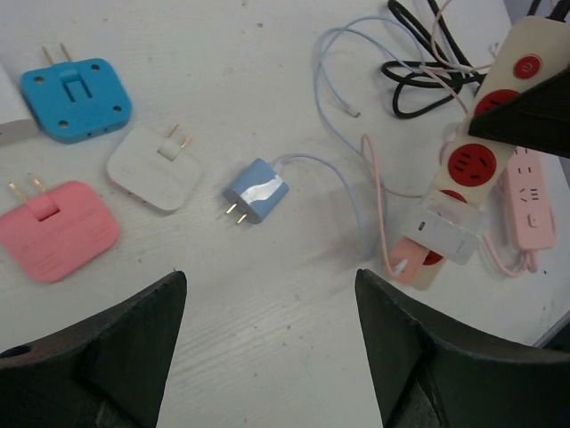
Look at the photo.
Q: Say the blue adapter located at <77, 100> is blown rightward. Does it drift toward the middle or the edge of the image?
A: the middle
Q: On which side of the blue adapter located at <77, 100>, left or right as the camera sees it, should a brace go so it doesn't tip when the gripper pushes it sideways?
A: left
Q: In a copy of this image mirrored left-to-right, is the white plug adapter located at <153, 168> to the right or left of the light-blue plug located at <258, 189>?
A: right
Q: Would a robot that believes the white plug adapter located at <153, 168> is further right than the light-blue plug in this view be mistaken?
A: yes
